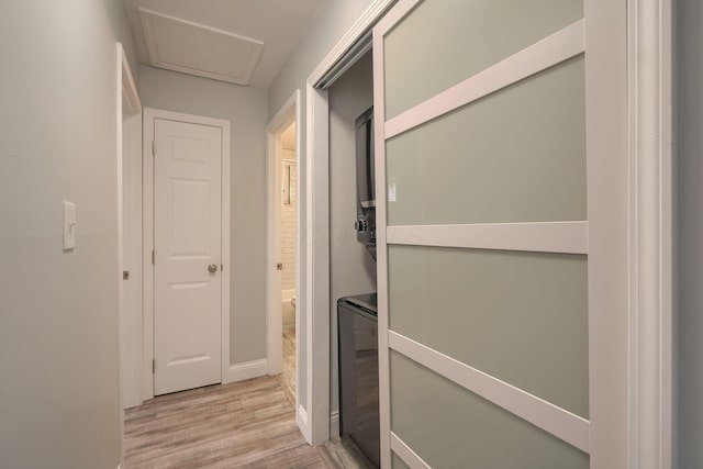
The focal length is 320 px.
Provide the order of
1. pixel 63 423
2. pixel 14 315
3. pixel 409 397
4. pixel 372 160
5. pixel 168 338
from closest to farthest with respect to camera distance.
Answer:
pixel 14 315
pixel 63 423
pixel 409 397
pixel 372 160
pixel 168 338

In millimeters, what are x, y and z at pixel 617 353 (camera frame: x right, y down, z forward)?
(468, 208, 568)

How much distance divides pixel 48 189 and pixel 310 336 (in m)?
1.41

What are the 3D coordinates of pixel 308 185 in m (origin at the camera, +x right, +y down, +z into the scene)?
(-0.26, -0.29, 1.92)

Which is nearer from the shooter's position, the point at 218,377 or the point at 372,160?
the point at 372,160

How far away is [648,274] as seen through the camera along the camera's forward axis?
52cm

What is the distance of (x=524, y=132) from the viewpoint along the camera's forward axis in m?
0.75

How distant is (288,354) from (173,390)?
1158 mm

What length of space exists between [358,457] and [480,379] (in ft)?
4.21

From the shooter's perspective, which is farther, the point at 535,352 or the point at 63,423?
the point at 63,423

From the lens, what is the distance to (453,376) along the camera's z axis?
3.12ft

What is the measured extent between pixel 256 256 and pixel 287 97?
134cm

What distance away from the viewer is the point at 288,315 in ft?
14.3

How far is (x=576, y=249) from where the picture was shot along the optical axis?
2.12 feet

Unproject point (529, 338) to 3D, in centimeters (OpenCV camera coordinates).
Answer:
(41, 24, 75)

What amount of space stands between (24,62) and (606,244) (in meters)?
1.24

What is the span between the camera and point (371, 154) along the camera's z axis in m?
1.71

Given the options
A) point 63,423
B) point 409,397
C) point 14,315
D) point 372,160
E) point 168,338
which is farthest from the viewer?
point 168,338

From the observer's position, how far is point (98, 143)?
1284mm

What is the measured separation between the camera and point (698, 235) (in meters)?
0.50

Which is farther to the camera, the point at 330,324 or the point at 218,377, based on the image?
the point at 218,377

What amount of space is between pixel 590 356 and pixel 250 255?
258cm

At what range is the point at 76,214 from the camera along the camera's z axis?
1.01m
